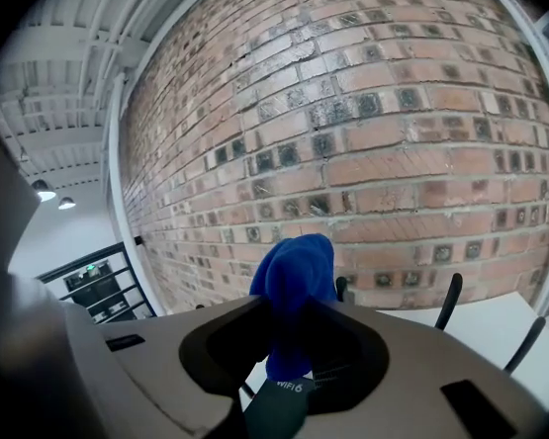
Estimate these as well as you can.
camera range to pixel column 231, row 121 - 37.7 centimeters
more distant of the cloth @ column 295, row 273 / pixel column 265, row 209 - pixel column 265, row 209
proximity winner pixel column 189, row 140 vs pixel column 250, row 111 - pixel column 250, row 111
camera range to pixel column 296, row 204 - 34.0 centimeters
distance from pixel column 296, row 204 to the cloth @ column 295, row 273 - 26.1 centimeters
